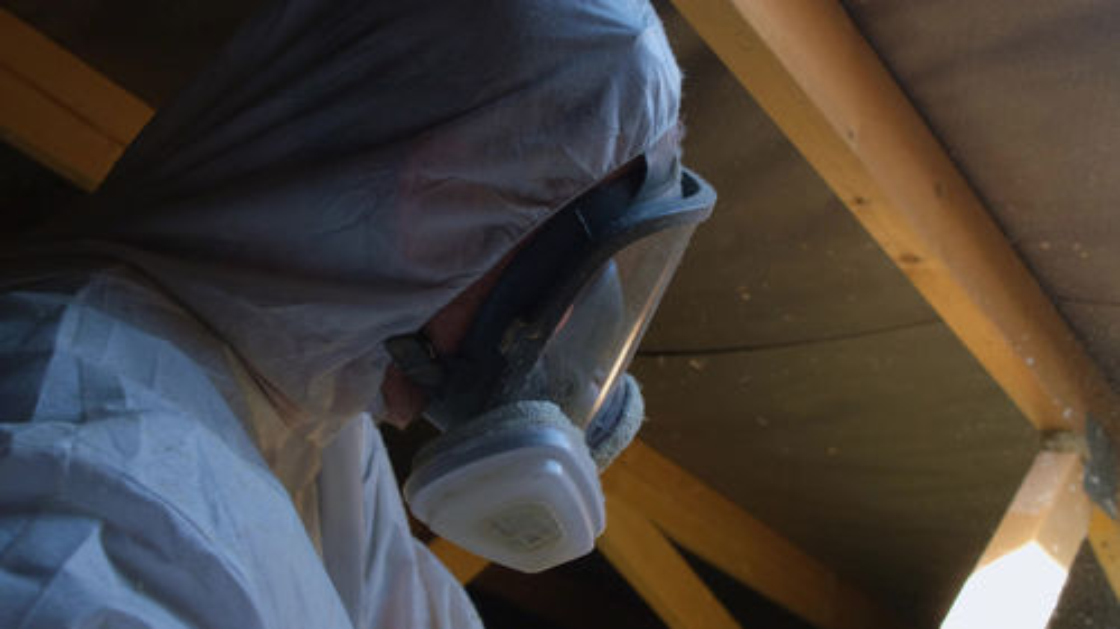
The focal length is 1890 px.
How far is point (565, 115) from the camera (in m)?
0.944
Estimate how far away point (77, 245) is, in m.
0.976
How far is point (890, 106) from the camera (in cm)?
119.1
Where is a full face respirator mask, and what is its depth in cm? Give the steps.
Position in the image: (547, 374)
Endpoints: (462, 545), (677, 164)
Span in pixels = sqrt((677 - 462)^2 + (545 - 164)^2) = 437 px
True span: about 23.0 cm
Distance from the camera = focal length * true span / span in pixels = 1890 * 23.0 / 437 = 99.5 cm
